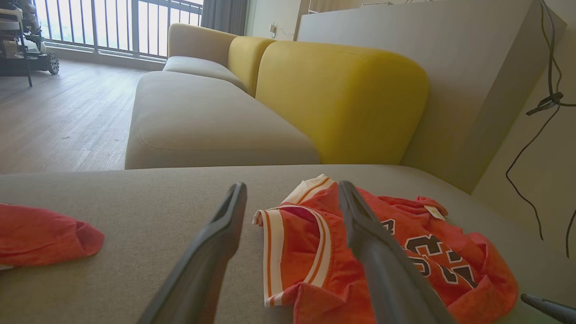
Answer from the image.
At what distance from the camera does the point at (539, 215) appear? Use centimeters. Round it. Use a full sentence.
Answer: The z-distance from the camera to the point at (539, 215) is 64 cm.
how far away is the point at (434, 78) from the camera in this shot
Use centimeters. Round it. Use a full sentence.
Answer: The point at (434, 78) appears at a camera distance of 76 cm.
I'm trying to tell which is farther from the camera, the point at (536, 33) or the point at (248, 263). Use a full sentence.
Answer: Comparing how far the point at (536, 33) and the point at (248, 263) are from the camera, the farther is the point at (536, 33).
Distance, the point at (477, 307) to the point at (539, 215)? Use centimeters. Round it. Use a full sentence.
Answer: Going straight from the point at (477, 307) to the point at (539, 215) covers 65 cm.
Report the depth value at the point at (284, 54). Use centimeters. Round it. Use a full sentence.
Answer: The picture puts the point at (284, 54) at a depth of 117 cm.
How far is the point at (536, 33) to the point at (109, 250)? Use centimeters. Round it. Use a full sentence.
Answer: The estimated distance from the point at (109, 250) to the point at (536, 33) is 102 cm.
What's the z-distance of the point at (477, 307) from the camera? Use centimeters. Round it. Tell me briefly.
Answer: The depth at the point at (477, 307) is 26 cm.
